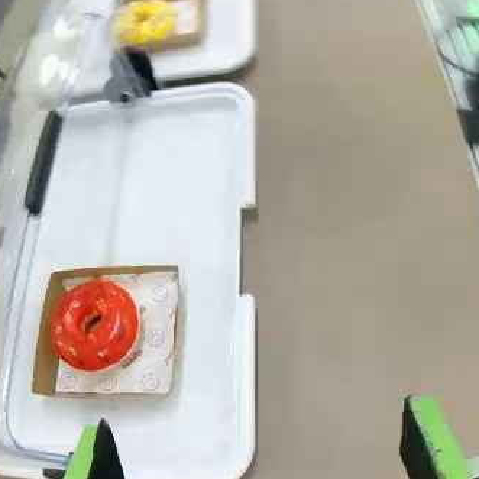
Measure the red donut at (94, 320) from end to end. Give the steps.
Actual size ≈ 9.0 cm
Endpoints: (69, 364), (120, 287)
Apparent size = √((120 − 69)² + (364 − 287)²) = 92 px
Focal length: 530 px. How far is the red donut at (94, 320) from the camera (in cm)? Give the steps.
Depth = focal length × actual size / apparent size = 530 × 9.0 / 92 = 51.8 cm
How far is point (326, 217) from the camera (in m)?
0.53
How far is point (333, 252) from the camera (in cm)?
51.6
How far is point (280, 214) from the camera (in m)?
0.55
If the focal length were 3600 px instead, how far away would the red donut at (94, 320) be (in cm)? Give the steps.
Depth = focal length × actual size / apparent size = 3600 × 9.0 / 92 = 352.2 cm
